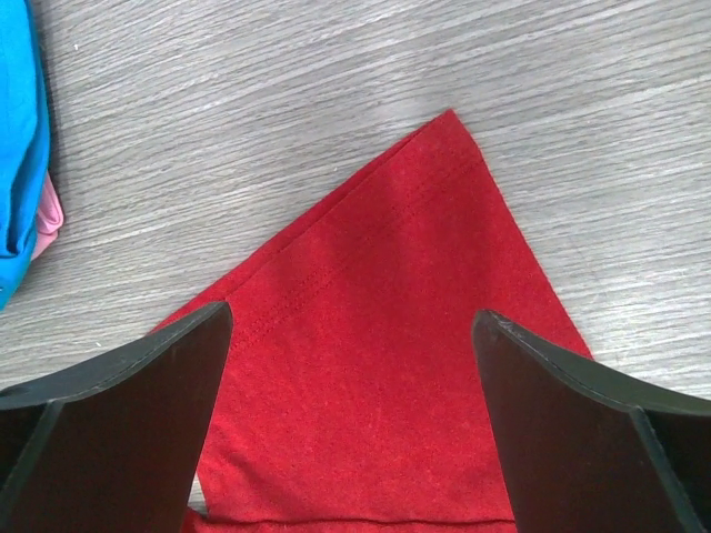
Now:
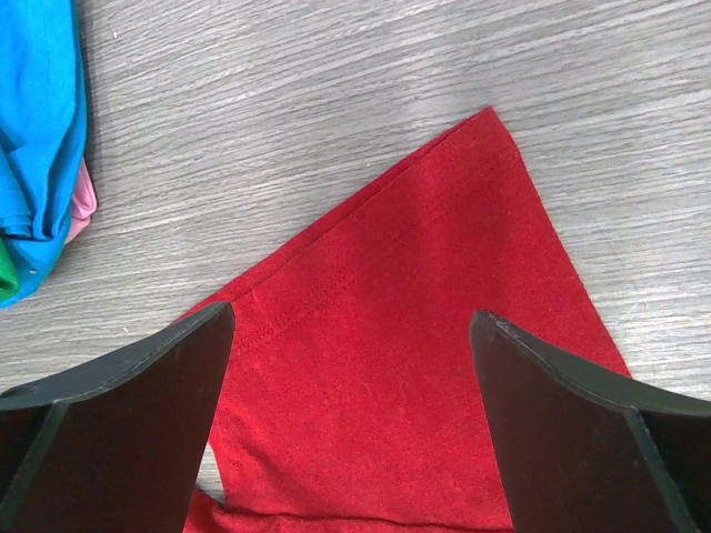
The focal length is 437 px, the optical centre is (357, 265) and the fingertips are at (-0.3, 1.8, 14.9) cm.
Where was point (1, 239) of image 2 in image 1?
out of view
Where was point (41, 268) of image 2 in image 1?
[7, 285]
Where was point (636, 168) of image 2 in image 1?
[591, 164]
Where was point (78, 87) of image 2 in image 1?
[39, 100]
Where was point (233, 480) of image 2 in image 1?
[215, 490]
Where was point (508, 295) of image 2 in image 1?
[477, 292]
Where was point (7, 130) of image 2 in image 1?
out of view
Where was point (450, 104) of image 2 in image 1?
[412, 108]
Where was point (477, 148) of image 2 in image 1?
[440, 150]
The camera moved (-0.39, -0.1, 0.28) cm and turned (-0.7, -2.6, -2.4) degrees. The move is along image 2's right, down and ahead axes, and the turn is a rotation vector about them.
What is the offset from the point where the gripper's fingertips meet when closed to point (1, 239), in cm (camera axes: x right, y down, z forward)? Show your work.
In image 1: out of view, so can't triangulate
Estimated depth ≈ 19.5 cm
Right of the camera ≈ -16.1 cm
Down from the camera ≈ -1.2 cm
Offset = (right, down, depth) − fingertips = (-16.1, -1.2, 19.5) − (-0.3, 1.8, 14.9) = (-15.8, -3.0, 4.6) cm
Between the fingers? no
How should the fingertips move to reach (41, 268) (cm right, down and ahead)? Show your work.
In image 1: (7, 285)
Lens distortion: small
Corrected for the turn = (7, 285) rotated by (0.7, 2.6, 2.4) degrees = (38, 265)
Shift in x = 38 − 41 = -3 px, too small to triangulate
Estimated depth ≈ 21.2 cm
Right of the camera ≈ -15.5 cm
Down from the camera ≈ 0.1 cm
Offset = (right, down, depth) − fingertips = (-15.5, 0.1, 21.2) − (-0.3, 1.8, 14.9) = (-15.2, -1.7, 6.3) cm
Between the fingers? no
